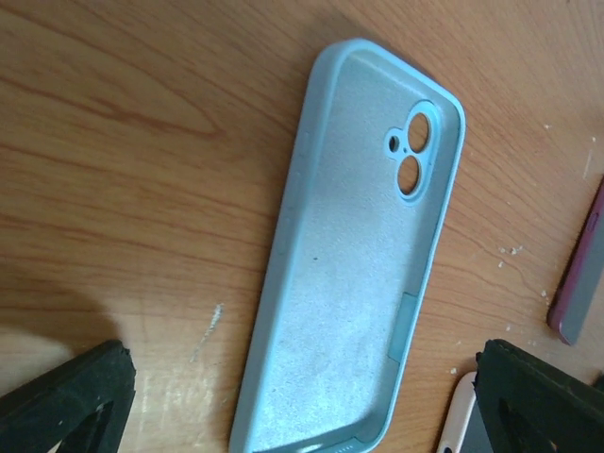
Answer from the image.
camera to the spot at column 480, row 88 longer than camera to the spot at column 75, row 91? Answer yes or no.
Yes.

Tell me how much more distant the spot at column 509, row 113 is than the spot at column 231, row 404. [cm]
7 cm.

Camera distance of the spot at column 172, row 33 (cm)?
9 cm.

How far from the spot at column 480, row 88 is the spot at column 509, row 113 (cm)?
3 cm.

